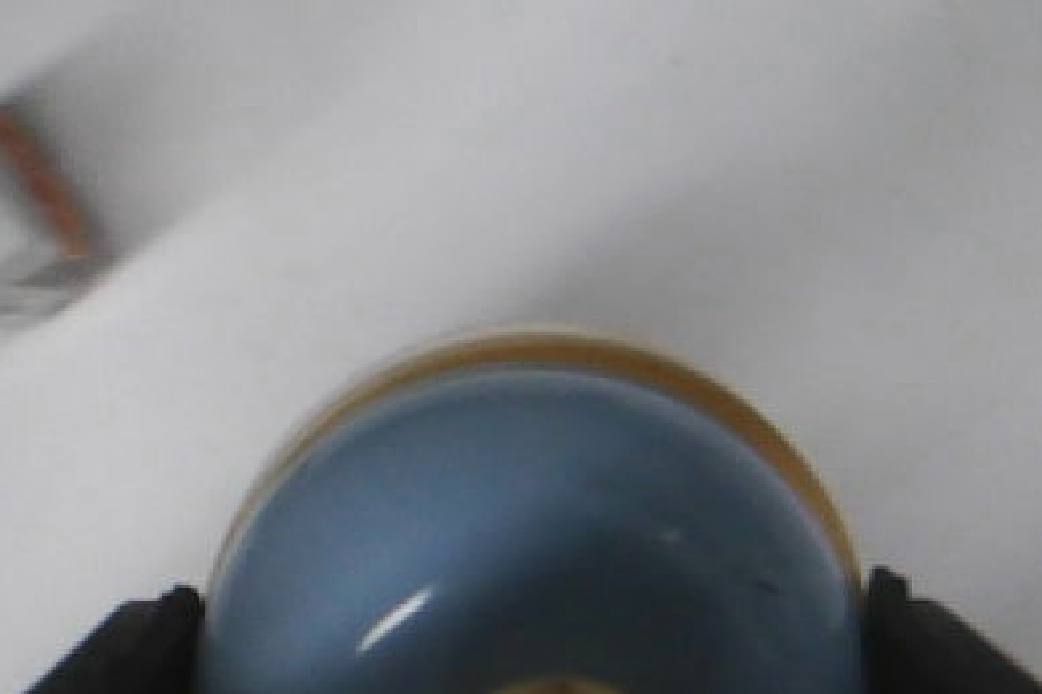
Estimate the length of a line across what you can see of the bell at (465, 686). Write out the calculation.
True span ~ 5.4 cm
Edge pixels: (195, 686), (862, 686)
Apparent span = 862 - 195 = 667 px
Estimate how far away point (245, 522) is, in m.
0.110
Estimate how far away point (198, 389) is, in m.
0.237
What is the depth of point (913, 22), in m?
0.238
